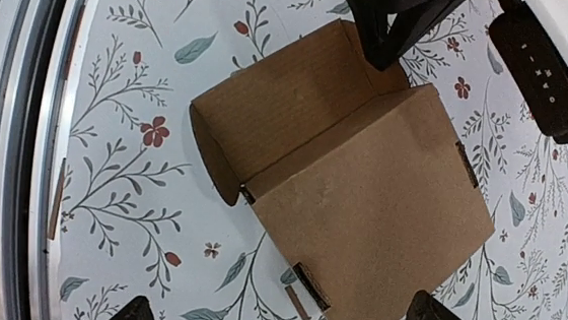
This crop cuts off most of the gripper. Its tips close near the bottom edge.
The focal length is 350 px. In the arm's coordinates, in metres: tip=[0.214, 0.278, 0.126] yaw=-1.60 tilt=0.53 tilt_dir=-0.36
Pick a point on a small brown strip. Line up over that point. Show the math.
Small brown strip: at (291, 294)
Going straight down, the gripper lands at: (243, 234)
Offset right in the image ≈ 0.030 m
Offset up in the image ≈ -0.043 m
Image right, in the arm's axes = (cos(yaw), sin(yaw)) = (cos(-1.60), sin(-1.60)) = (-0.029, -1.000)
Image up, in the arm's axes = (-sin(yaw), cos(yaw)) = (1.000, -0.029)
Move = offset right × image right + offset up × image up = 0.030 × (-0.029, -1.000) + (-0.043) × (1.000, -0.029) = (-0.044, -0.029) m
Target = tip + move = (0.214, 0.278) + (-0.044, -0.029) = (0.170, 0.249) m
Distance to move = √((-0.044)² + (-0.029)²) = 0.053 m
Lined up to begin with (within 0.02 m)? 0.053 ≥ 0.02, so no
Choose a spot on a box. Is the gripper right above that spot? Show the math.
Box: at (346, 156)
Going straight down, the gripper lands at: (243, 234)
Offset right in the image ≈ 0.042 m
Offset up in the image ≈ 0.047 m
Image right, in the arm's axes = (cos(yaw), sin(yaw)) = (cos(-1.60), sin(-1.60)) = (-0.029, -1.000)
Image up, in the arm's axes = (-sin(yaw), cos(yaw)) = (1.000, -0.029)
Move = offset right × image right + offset up × image up = 0.042 × (-0.029, -1.000) + 0.047 × (1.000, -0.029) = (0.046, -0.043) m
Target = tip + move = (0.214, 0.278) + (0.046, -0.043) = (0.260, 0.235) m
Distance to move = √(0.046² + (-0.043)²) = 0.063 m
Lined up (within 0.02 m)? 0.063 ≥ 0.02, so no
